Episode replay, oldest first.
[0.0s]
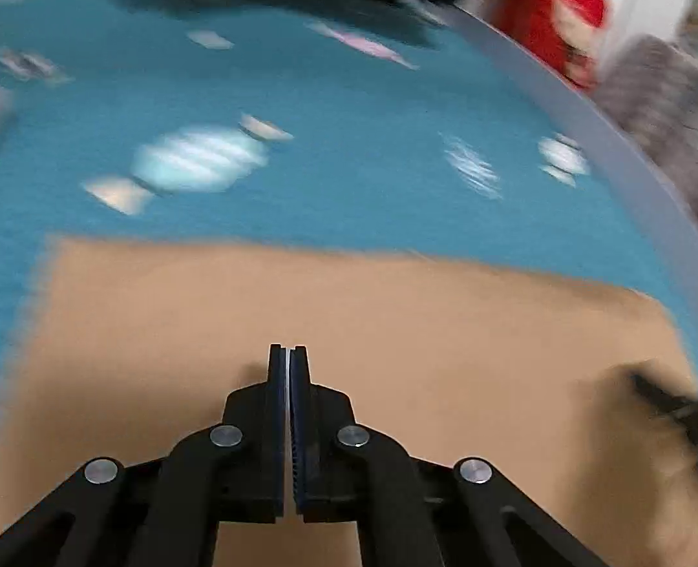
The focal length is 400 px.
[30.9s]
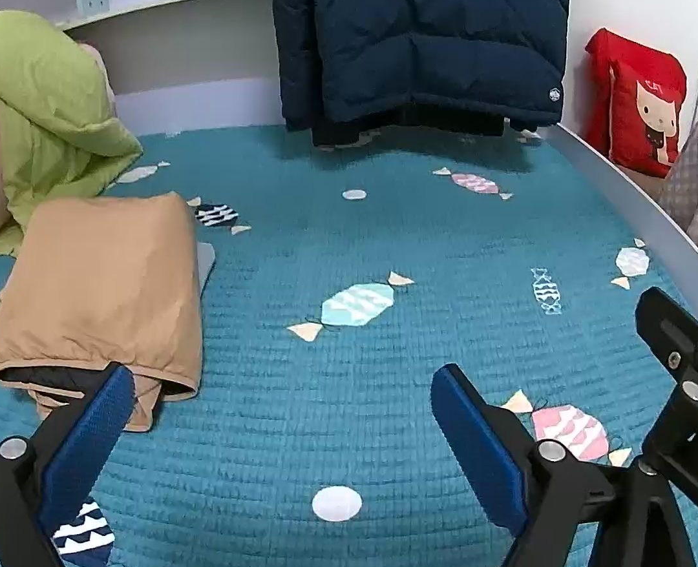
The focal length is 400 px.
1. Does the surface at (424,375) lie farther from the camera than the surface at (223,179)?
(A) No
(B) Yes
A
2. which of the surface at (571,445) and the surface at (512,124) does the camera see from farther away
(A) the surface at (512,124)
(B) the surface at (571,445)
A
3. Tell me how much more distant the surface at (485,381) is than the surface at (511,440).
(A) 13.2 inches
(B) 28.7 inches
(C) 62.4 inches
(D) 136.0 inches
A
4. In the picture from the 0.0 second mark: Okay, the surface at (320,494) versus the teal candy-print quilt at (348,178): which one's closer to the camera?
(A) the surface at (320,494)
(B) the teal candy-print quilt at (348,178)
A
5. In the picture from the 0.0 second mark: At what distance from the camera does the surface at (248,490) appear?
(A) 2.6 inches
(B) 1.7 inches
A
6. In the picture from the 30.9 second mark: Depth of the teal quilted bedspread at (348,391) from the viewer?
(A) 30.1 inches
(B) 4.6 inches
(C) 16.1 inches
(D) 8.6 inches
C
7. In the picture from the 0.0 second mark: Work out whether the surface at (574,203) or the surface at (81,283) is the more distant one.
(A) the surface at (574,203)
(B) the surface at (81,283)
A
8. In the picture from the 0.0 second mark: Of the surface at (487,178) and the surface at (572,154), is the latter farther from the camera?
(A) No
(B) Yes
B
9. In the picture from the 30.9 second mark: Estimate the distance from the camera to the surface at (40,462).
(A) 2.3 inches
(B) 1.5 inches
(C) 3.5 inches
A
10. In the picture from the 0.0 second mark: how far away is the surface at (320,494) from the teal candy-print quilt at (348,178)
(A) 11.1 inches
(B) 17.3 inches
A
